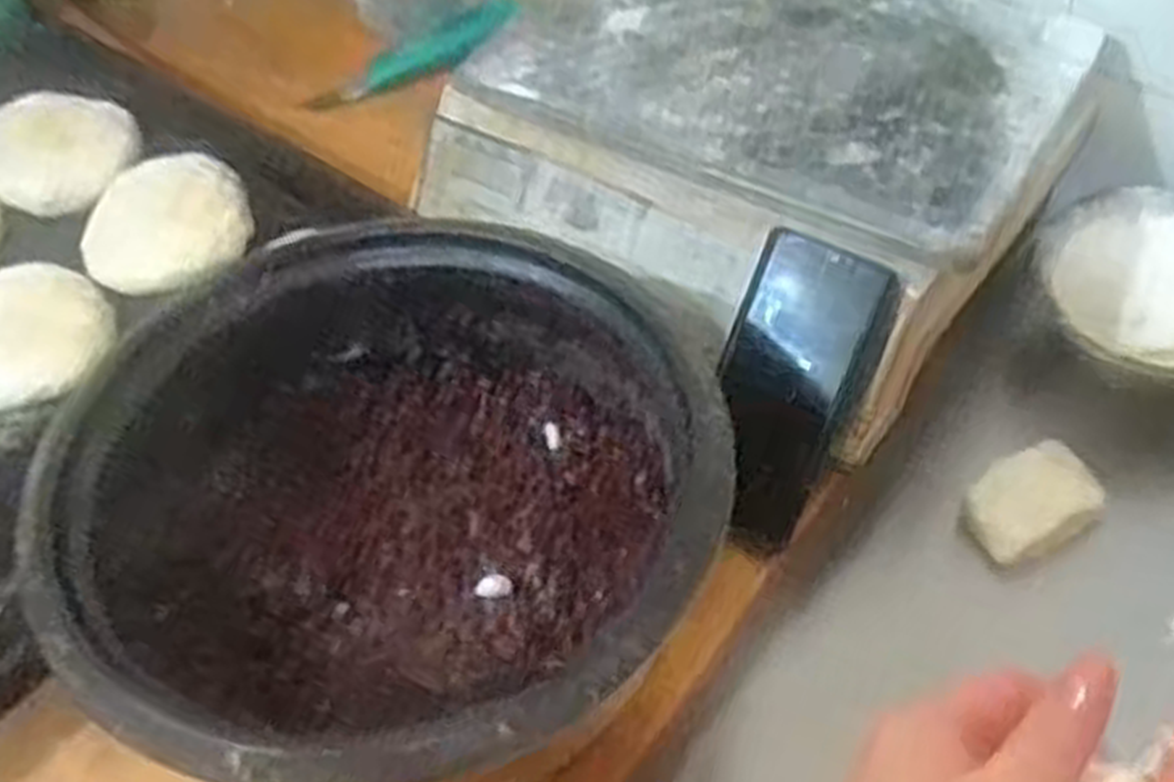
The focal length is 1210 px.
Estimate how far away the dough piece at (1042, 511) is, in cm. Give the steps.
Opposite edges: (973, 542), (1085, 462)
True size ≈ 7.7 cm
Size in the image = √((1085 - 973)² + (542 - 462)²) = 138 px
Depth = focal length · true size / size in the image = 1210 · 7.7 / 138 = 67.5 cm
